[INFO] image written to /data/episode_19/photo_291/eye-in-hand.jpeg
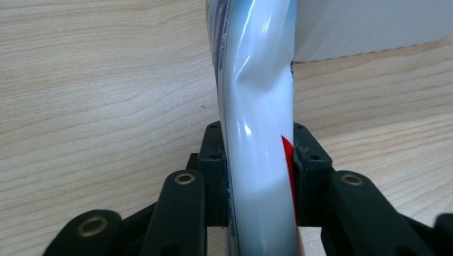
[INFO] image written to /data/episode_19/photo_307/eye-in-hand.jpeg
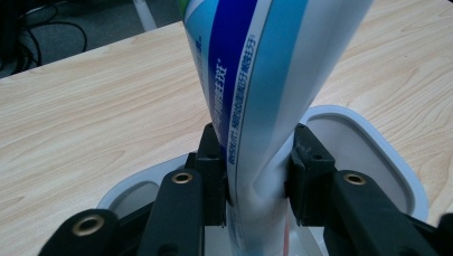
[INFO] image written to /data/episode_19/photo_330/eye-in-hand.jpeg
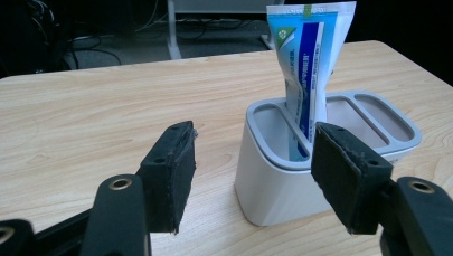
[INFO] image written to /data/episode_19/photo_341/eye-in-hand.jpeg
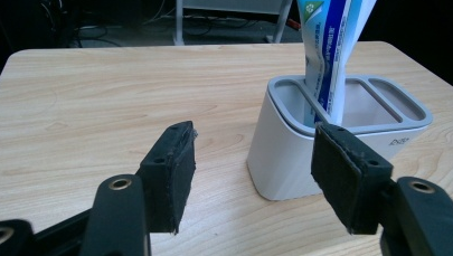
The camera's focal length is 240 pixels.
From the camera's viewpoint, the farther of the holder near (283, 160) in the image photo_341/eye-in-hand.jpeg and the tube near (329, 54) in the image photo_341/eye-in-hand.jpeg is the holder.
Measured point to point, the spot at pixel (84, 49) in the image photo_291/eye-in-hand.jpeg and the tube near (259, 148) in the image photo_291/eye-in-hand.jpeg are 0.157 metres apart.
